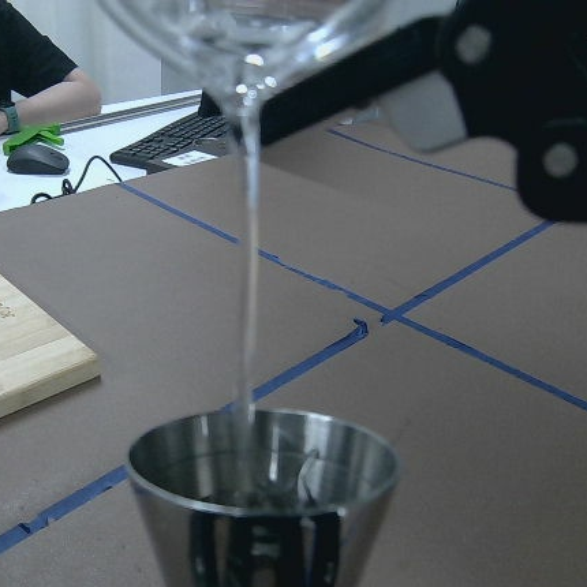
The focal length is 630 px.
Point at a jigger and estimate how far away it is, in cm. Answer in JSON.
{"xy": [262, 515], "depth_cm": 8.8}
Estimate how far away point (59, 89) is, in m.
1.338
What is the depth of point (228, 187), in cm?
78.5
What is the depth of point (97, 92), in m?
1.395
